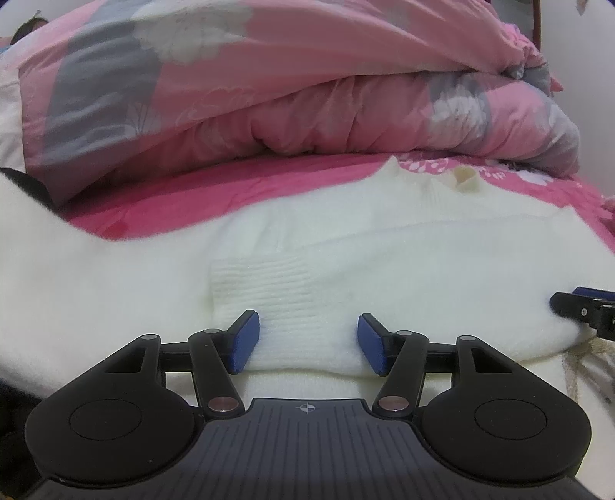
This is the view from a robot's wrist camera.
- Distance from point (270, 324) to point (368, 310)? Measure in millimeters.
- It's about 56 millimeters.
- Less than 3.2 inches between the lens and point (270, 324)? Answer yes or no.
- no
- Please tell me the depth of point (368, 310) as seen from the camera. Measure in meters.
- Somewhere near 0.16 meters.
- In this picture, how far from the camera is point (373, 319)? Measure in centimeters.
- The camera is 13 centimeters from point (373, 319).
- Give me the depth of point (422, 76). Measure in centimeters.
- The camera is 37 centimeters from point (422, 76).
